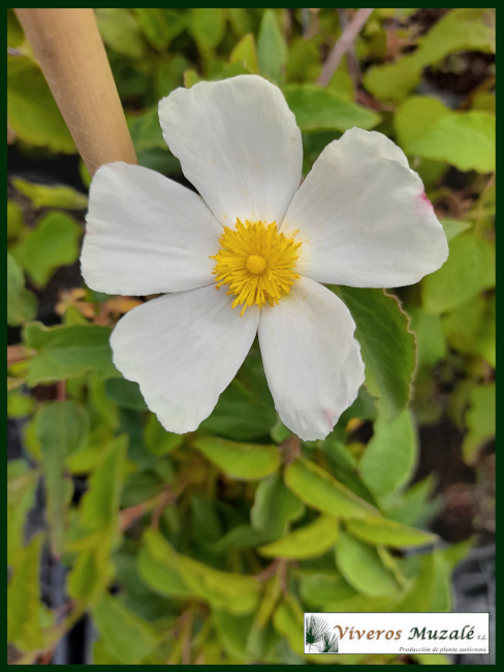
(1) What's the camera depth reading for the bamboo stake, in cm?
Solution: 10.8 cm
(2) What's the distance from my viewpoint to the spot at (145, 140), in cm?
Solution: 13.7 cm
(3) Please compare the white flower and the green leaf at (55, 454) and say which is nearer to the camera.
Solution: The white flower
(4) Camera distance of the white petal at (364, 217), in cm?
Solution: 11.9 cm
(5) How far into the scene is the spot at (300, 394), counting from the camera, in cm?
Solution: 12.2 cm
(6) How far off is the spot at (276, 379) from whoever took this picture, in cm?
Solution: 12.5 cm
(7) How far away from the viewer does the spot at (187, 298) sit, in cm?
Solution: 13.0 cm
